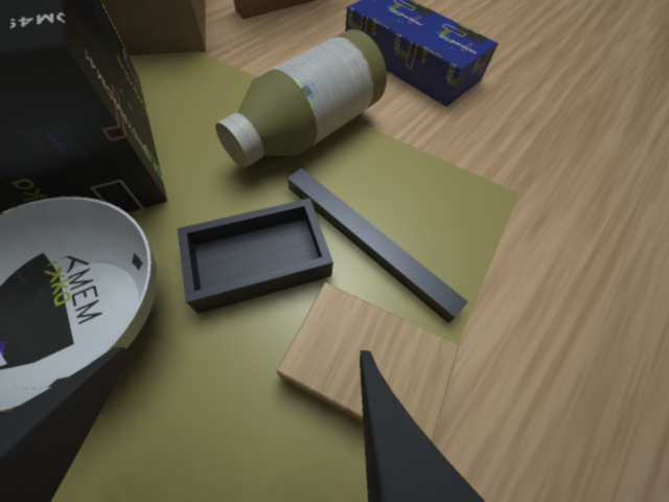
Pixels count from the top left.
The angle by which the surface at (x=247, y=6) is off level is 89 degrees.
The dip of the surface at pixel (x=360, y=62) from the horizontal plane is 37 degrees.
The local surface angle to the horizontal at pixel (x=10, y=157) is 90 degrees.
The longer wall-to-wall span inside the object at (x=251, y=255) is 6.7 cm.
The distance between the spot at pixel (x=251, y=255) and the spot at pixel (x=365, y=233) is 6.8 cm.
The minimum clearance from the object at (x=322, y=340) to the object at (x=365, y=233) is 1.6 cm.
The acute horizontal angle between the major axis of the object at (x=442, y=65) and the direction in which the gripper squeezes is 44 degrees.
